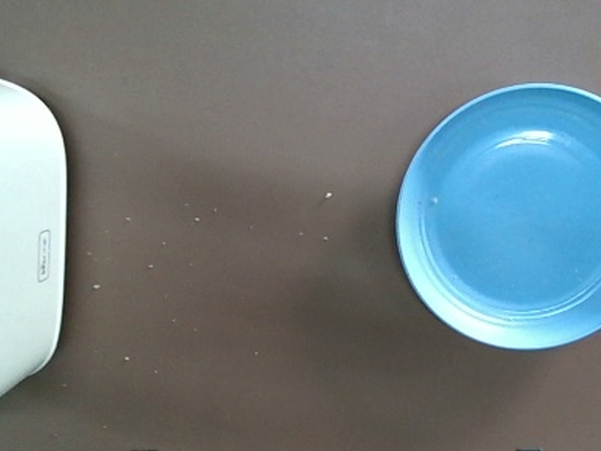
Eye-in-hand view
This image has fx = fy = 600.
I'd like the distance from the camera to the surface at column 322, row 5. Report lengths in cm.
42.9
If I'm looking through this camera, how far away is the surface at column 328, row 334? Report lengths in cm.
48.1
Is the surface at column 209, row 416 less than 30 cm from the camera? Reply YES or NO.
NO
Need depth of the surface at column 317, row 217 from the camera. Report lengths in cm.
46.1
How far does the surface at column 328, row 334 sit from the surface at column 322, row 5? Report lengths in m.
0.249
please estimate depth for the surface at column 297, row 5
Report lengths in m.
0.431
